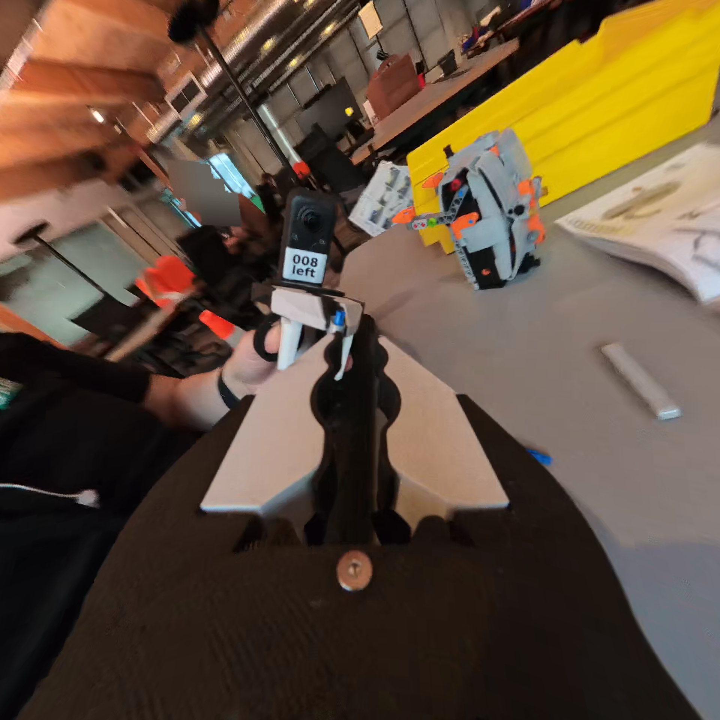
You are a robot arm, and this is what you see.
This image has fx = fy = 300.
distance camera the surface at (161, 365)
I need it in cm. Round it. Roughly 241 centimeters.
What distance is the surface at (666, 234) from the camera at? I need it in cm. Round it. Roughly 20 centimeters.
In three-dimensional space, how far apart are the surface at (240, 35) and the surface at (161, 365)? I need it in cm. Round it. Roughly 548 centimeters.
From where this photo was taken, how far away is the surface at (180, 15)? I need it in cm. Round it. Roughly 187 centimeters.
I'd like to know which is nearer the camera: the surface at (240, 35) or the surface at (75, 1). The surface at (75, 1).
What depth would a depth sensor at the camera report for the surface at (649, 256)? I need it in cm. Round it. Roughly 20 centimeters.
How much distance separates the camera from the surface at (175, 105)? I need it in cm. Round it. Roughly 499 centimeters.
